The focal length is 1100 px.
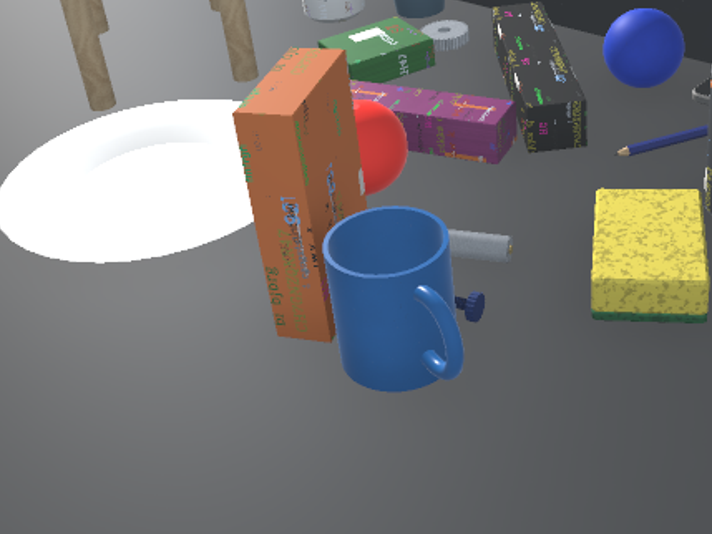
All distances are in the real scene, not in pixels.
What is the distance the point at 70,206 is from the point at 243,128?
0.298 meters

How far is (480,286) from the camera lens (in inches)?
28.71

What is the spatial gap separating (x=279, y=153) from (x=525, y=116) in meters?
0.293

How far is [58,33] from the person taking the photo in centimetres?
118.4

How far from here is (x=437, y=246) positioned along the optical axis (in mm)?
659

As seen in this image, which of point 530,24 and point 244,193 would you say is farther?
point 530,24

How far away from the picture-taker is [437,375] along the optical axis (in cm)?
63.0

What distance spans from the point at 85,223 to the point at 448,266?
339mm

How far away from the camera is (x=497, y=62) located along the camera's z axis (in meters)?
1.002

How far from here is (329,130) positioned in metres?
0.660

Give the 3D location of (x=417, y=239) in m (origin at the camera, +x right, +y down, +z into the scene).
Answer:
(0.037, -0.017, 0.670)

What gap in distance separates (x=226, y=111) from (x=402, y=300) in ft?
1.287

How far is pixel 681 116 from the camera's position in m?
0.880

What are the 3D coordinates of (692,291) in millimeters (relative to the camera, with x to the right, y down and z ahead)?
(202, 14, 657)

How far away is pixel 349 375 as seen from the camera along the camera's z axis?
0.670 metres

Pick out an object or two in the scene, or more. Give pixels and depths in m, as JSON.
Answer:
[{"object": "box", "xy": [540, 78], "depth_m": 0.875}, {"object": "ball", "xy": [643, 47], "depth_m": 0.883}, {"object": "mug", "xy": [394, 305], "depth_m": 0.618}]
